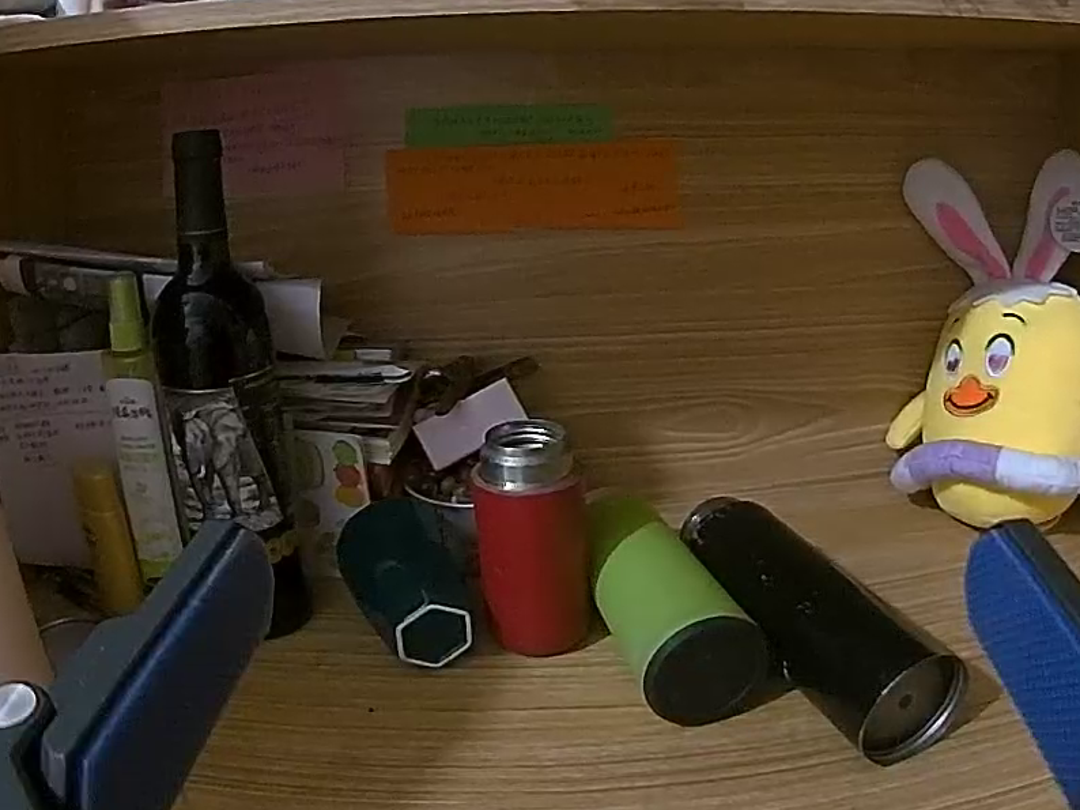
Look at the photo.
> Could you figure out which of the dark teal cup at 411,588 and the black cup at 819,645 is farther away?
dark teal cup
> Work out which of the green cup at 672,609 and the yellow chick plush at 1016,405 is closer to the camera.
green cup
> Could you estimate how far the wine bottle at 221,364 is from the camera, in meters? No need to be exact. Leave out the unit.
0.41
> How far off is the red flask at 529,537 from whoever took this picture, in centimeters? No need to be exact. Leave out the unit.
43
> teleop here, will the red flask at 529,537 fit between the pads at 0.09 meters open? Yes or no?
yes
